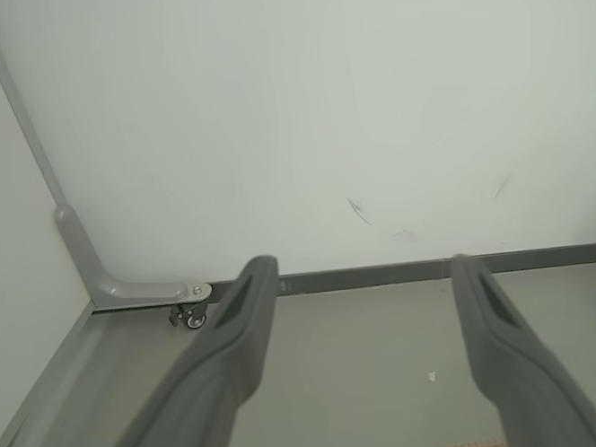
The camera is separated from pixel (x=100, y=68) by 661 mm.
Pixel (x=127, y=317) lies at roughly 887 mm from the camera.
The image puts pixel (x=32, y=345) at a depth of 673 mm.
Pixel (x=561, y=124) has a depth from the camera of 650 mm.
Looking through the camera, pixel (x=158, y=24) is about 624 mm away.
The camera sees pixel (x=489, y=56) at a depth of 605 mm.
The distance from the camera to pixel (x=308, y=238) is 800 mm.
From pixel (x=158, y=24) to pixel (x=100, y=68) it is 109 mm.
